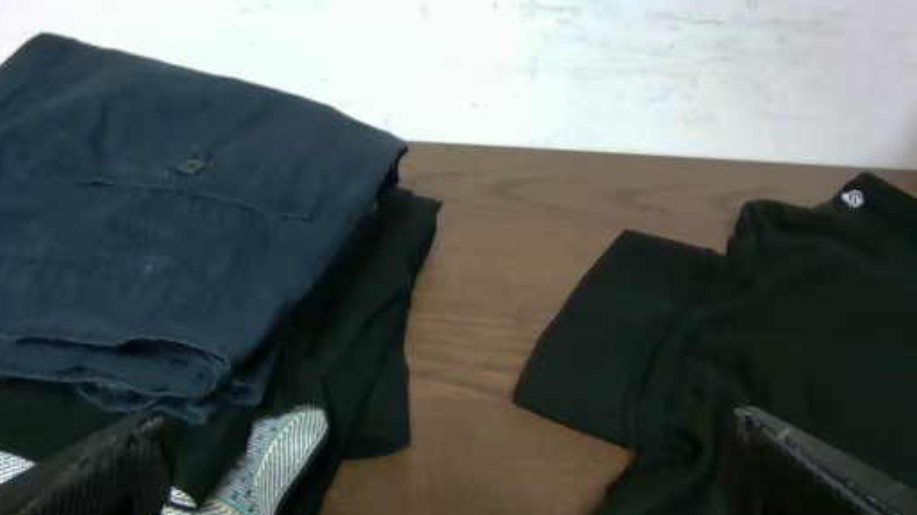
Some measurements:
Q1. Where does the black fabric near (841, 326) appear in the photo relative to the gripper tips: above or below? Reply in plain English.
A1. In the photo, the black fabric near (841, 326) is above the gripper tips.

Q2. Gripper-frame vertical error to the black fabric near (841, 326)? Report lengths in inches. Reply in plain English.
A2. In the tool frame, the vertical correction needed to align with the black fabric near (841, 326) is 6 inches down.

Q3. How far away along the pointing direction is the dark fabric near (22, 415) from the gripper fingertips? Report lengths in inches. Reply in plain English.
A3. Along the tool axis, the dark fabric near (22, 415) sits beyond the tool tip by 4 inches.

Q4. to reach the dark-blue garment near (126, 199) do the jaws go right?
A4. No.

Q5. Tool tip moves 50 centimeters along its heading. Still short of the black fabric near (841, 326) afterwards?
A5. No.

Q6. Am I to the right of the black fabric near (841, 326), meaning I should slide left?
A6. No.

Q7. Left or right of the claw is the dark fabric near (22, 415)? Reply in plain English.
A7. Relative to the end effector, the dark fabric near (22, 415) falls on the left.

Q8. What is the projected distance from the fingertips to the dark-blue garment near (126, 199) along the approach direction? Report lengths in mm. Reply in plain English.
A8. The approach-axis offset between the TCP and the dark-blue garment near (126, 199) is 181 millimeters.

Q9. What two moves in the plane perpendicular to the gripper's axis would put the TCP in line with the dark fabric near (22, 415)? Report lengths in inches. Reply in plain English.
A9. To center the dark fabric near (22, 415) on the tool axis, the gripper moves 7 inches left and 4 inches down.

